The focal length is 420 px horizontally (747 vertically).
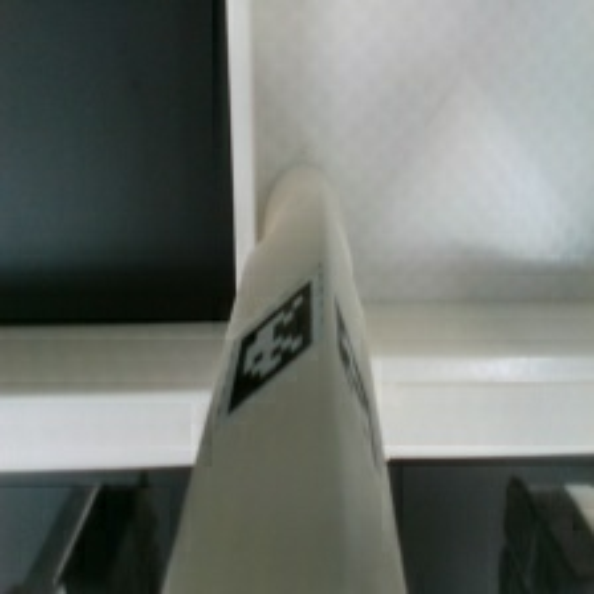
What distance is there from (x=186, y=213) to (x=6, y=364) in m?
0.081

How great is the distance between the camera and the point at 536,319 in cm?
18.2

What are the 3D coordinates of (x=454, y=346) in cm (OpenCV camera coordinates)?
(6.2, 1.2, 17.0)

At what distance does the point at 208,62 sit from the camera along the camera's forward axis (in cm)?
15.7

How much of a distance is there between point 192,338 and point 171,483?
0.173 ft

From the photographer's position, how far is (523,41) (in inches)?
6.29

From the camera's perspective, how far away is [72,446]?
0.547ft

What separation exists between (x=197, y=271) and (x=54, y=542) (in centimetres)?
11.2

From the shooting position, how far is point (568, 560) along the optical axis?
7.7 cm

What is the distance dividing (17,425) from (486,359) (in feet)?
0.609

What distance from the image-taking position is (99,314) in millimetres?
182

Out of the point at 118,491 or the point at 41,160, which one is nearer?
the point at 118,491

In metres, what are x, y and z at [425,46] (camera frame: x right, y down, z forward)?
(0.047, -0.052, 0.159)

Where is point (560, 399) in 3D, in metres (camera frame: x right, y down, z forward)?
(0.108, 0.025, 0.175)

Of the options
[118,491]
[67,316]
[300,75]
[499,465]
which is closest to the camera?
[118,491]

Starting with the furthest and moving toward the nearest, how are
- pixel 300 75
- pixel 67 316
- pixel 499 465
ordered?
pixel 499 465 > pixel 67 316 > pixel 300 75

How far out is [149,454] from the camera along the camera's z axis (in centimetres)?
16.9

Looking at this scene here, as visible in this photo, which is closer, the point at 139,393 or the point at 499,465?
the point at 139,393

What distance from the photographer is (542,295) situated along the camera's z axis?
189 mm

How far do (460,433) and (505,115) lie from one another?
0.075 m

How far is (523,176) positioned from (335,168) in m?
0.078

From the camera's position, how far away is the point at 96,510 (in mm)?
77
